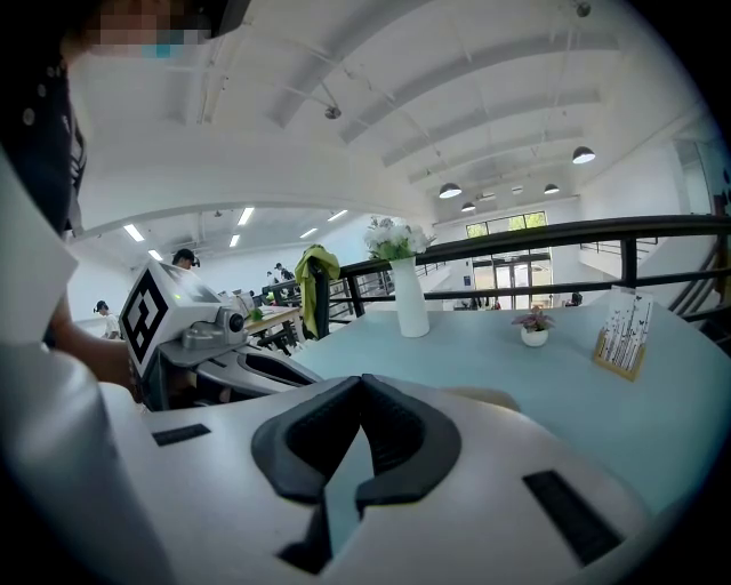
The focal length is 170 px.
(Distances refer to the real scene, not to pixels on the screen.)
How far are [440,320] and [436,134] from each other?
14.175ft

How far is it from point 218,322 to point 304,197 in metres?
3.096

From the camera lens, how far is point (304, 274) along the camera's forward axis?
3.165ft

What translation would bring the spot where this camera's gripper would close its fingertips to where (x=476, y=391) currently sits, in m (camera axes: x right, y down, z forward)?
(0.204, 0.127, 0.136)

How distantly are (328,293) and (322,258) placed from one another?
0.213 meters

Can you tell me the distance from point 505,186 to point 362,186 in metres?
4.483

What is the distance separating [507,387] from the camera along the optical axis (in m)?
0.222

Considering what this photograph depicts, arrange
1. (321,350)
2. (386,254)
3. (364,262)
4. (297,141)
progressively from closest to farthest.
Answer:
(386,254) → (321,350) → (364,262) → (297,141)

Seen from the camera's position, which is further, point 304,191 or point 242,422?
point 304,191

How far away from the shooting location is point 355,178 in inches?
137.49

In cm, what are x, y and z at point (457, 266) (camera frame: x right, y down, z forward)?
(349.3, -79.2, 595.5)

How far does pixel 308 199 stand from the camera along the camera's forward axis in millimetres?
2709

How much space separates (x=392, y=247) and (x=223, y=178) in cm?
265.6

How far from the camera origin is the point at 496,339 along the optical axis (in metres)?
0.360

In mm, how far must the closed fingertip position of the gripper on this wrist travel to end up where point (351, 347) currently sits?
446

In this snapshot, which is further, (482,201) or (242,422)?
(482,201)

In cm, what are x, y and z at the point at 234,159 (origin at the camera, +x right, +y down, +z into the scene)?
(-180.5, -179.8, 172.5)

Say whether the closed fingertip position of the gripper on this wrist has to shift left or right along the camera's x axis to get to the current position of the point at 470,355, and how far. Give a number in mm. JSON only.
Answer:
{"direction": "right", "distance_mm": 249}

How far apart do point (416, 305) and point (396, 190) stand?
5126 mm

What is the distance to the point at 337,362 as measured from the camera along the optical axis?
458mm

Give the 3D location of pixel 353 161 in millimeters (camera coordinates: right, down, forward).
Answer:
(-237, -2869, 3397)

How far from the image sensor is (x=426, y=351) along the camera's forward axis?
412 millimetres

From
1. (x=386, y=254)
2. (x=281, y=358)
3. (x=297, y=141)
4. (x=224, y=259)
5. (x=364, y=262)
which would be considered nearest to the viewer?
(x=281, y=358)

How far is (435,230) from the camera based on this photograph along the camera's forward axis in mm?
5809

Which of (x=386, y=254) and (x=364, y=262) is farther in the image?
(x=364, y=262)

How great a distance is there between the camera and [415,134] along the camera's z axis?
9.430ft

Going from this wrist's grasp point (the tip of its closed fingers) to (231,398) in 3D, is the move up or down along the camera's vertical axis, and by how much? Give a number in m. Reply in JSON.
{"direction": "down", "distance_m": 0.024}
